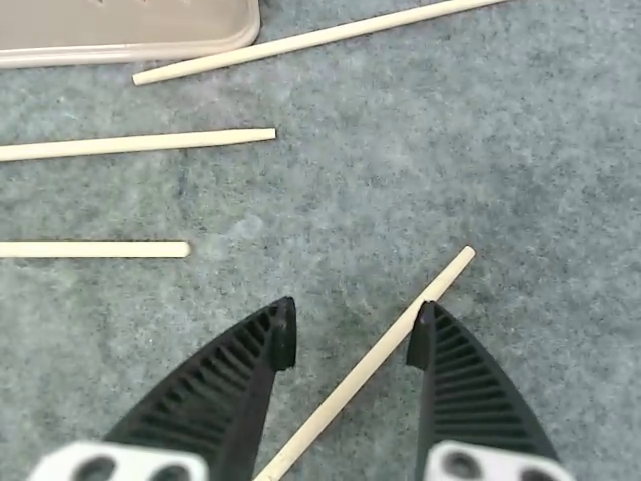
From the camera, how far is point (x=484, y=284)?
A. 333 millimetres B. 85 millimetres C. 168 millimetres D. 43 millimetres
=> C
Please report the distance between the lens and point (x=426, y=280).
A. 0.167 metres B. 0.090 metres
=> A
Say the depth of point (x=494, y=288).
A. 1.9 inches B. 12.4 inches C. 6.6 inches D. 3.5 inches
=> C
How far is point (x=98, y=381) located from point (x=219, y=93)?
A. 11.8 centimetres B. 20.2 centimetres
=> A
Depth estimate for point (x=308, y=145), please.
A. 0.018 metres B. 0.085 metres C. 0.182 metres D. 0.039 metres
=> C
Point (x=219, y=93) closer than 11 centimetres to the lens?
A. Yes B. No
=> B
